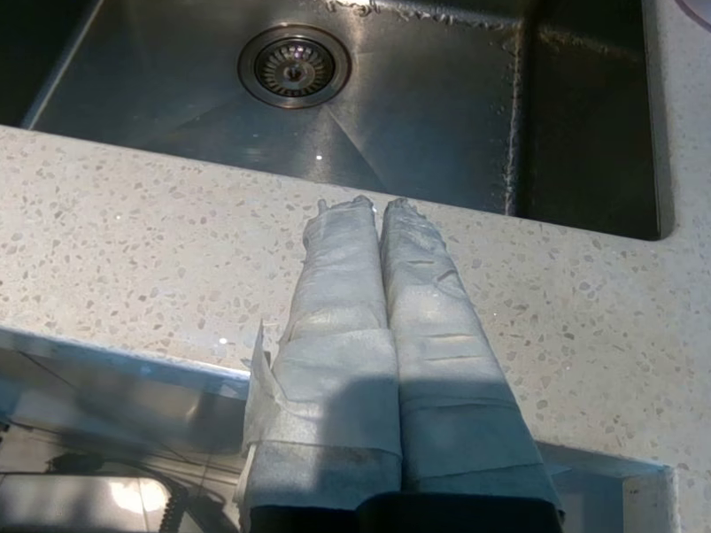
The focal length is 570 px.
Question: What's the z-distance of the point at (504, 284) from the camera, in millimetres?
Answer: about 247 mm

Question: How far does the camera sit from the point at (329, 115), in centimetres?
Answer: about 56.6 cm

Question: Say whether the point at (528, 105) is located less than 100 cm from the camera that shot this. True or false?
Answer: true

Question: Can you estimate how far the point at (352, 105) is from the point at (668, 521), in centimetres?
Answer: about 45.4 cm

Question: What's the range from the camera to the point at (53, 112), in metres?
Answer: about 0.548 m

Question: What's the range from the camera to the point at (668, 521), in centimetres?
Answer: about 21.8 cm

